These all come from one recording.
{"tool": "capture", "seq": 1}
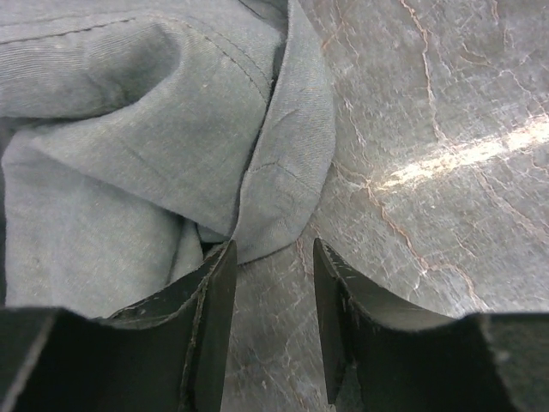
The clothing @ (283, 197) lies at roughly 16.1 cm from the camera.
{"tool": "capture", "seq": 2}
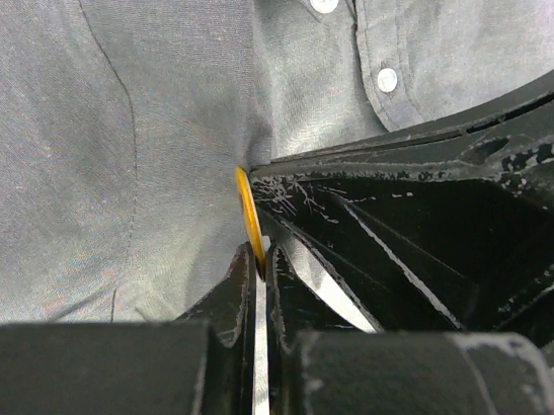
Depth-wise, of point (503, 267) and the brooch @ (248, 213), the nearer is point (503, 267).
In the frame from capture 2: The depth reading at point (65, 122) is 14.7 cm.
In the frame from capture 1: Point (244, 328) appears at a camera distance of 18.9 cm.
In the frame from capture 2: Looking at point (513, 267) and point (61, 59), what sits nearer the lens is point (513, 267).
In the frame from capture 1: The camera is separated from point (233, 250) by 13.7 cm.
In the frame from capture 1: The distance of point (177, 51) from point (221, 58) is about 1.6 cm.
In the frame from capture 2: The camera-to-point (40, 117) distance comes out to 14.4 cm.
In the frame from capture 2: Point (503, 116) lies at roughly 8.5 cm from the camera.
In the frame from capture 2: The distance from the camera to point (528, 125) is 7.5 cm.
